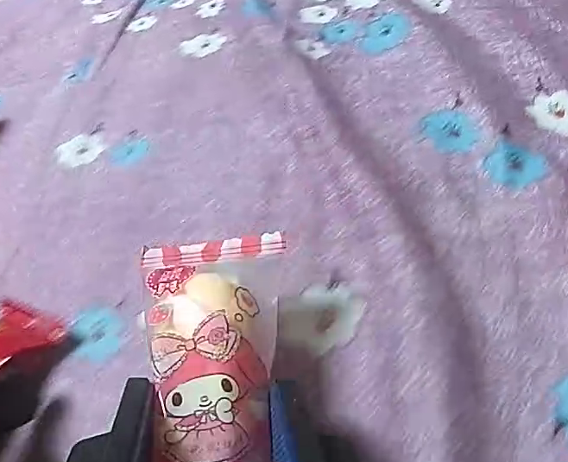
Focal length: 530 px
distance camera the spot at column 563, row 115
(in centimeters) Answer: About 18.4 cm
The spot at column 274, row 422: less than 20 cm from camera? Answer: Yes
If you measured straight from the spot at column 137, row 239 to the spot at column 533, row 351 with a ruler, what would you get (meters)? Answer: About 0.146 m
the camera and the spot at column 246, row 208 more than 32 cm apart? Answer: No
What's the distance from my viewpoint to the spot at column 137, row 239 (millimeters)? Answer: About 200 mm
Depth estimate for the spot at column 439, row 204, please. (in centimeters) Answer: About 17.4 cm
